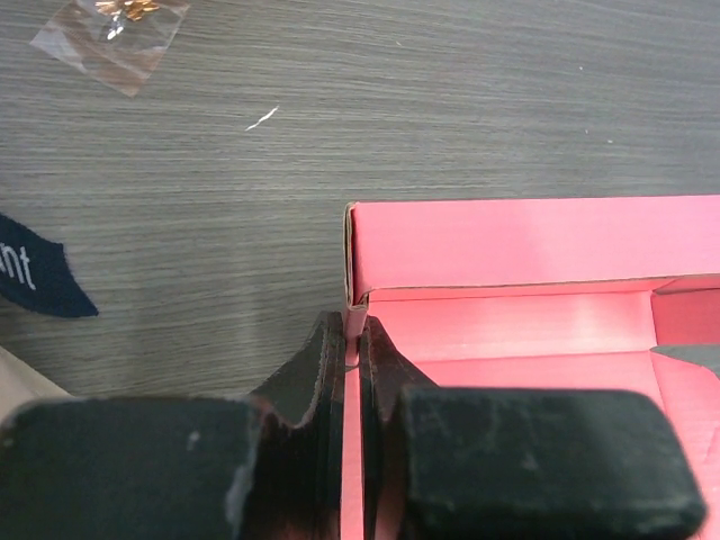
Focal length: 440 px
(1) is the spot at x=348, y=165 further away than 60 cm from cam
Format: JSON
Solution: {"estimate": false}
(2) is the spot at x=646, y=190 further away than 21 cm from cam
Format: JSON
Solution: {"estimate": true}
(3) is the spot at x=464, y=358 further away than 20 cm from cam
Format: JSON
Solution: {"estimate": false}
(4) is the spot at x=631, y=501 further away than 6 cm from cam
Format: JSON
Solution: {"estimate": false}
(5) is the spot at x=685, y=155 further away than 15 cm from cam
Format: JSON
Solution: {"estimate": true}
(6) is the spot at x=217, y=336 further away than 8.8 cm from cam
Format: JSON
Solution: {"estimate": true}
